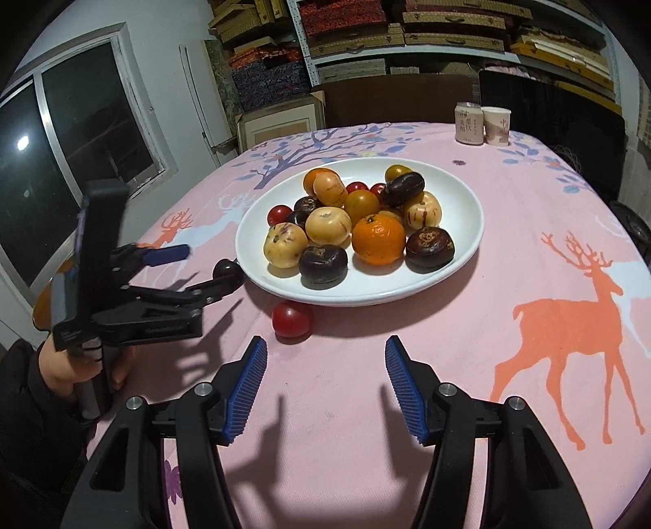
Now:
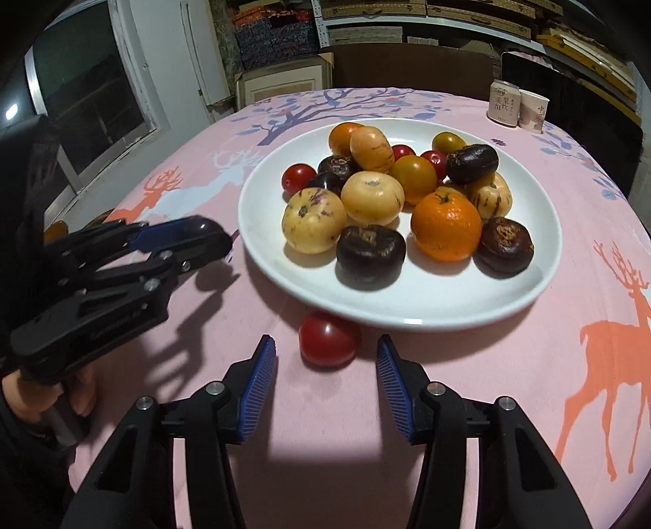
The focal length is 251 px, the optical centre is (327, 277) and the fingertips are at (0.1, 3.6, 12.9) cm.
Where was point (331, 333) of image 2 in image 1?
[290, 313]
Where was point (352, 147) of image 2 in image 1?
[315, 189]
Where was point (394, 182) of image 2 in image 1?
[342, 212]
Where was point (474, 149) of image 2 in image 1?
[403, 177]
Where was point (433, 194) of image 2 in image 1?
[364, 218]
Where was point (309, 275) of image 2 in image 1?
[282, 281]
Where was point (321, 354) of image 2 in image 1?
[286, 329]
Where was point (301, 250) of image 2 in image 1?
[276, 265]
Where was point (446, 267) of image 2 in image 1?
[381, 269]
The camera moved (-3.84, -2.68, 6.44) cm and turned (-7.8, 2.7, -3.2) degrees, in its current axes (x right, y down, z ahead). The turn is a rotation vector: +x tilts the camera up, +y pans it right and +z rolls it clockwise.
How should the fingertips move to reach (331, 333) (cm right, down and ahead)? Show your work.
Match in image 1: (290, 313)
Lens distortion: small
Without the rotation = (290, 313) rotated by (7.8, -2.7, 3.2) degrees = (277, 276)
Disparity in y = 276 - 333 = -57 px
Pixels from centre = 276 - 277 = -1 px
Depth = (focal length * move down - pixels from centre * move ahead) / disparity = (251 * (-2.68) - (-1) * 6.44) / (-57) = (-672.68 - (-6.44)) / (-57) = -666.24 / (-57) = 11.7 cm
Right of the camera = (x - centre x) * depth / focal length = (331 - 327) * 11.7 / 251 = 0.2 cm
Down from the camera = (y - centre y) * depth / focal length = (333 - 277) * 11.7 / 251 = 2.6 cm
Offset = (right, down, depth) - fingertips = (0.2, 2.6, 11.7) - (0.1, 3.6, 12.9) = (0.1, -1.0, -1.2) cm
Is that point where the fingertips would close? maybe
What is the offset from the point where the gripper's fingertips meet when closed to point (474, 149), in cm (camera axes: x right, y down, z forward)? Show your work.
Match in image 1: (403, 177)
Lens distortion: too large to triangulate
Estimated depth ~ 13.7 cm
Right of the camera ~ 10.3 cm
Down from the camera ~ -8.9 cm
Offset = (right, down, depth) - fingertips = (10.3, -8.9, 13.7) - (0.1, 3.6, 12.9) = (10.2, -12.5, 0.8) cm
Is that point where the fingertips would close? no
